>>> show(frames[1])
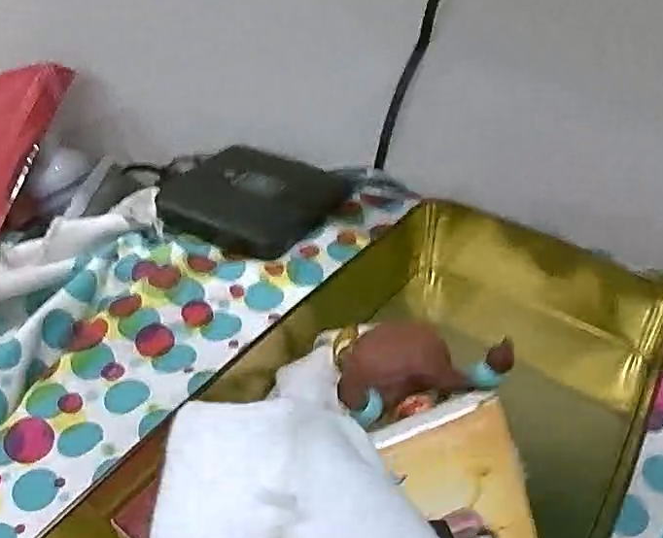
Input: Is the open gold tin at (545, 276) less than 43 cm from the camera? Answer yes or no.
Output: yes
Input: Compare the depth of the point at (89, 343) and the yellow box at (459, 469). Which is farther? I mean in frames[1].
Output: The point at (89, 343) is more distant.
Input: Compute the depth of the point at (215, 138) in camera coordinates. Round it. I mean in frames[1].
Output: Its depth is about 48 cm.
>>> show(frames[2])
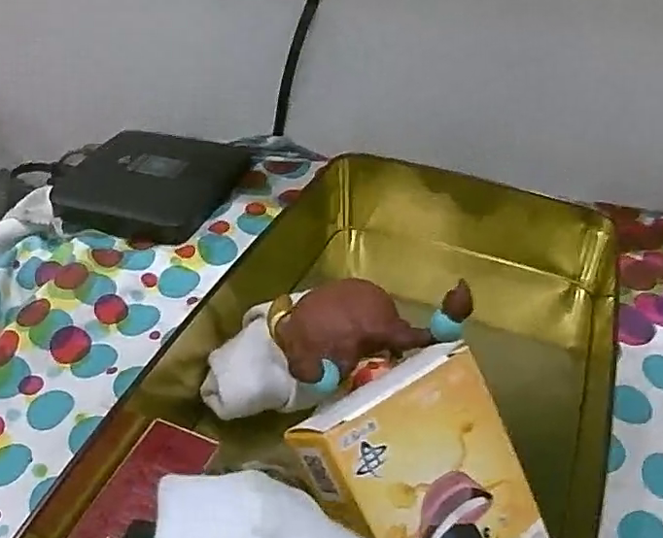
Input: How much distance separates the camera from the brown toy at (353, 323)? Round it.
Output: Somewhere near 20 cm.
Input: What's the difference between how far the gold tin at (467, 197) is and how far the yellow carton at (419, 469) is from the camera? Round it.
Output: It's 16 cm deeper.
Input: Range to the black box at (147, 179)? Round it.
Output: Around 37 cm.
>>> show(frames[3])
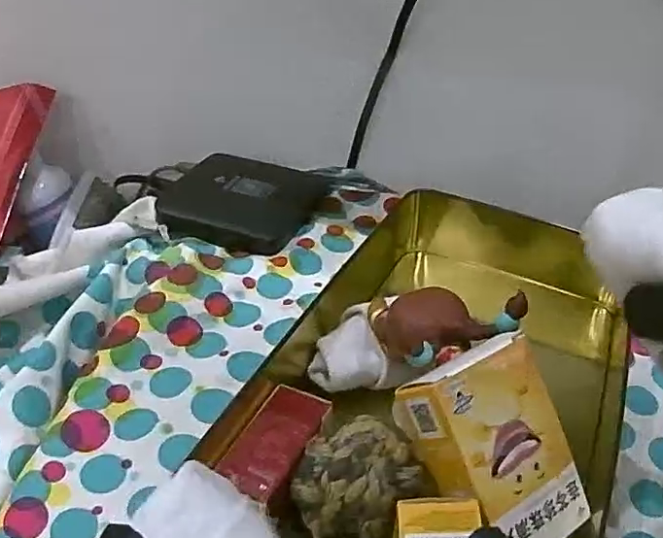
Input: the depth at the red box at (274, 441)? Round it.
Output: It's roughly 24 cm from the lens.
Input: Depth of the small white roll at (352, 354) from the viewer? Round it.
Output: 29 cm, roughly.
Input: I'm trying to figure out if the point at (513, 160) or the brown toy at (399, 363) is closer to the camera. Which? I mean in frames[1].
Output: It looks like the brown toy at (399, 363) is nearer.
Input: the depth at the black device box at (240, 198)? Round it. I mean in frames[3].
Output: 44 cm from the camera.
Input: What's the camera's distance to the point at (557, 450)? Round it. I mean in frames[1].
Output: It's 25 cm away.
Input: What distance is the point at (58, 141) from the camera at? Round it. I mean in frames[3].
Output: About 54 cm.
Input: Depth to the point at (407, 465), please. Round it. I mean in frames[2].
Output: Estimated at 14 cm.
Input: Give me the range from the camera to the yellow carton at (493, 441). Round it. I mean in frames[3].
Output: Roughly 21 cm.
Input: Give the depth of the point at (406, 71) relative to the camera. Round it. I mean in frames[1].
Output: It's roughly 39 cm from the lens.
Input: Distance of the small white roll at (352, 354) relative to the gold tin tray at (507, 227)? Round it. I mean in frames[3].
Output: About 15 cm apart.
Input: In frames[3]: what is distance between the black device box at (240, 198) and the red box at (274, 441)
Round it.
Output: Somewhere around 24 cm.
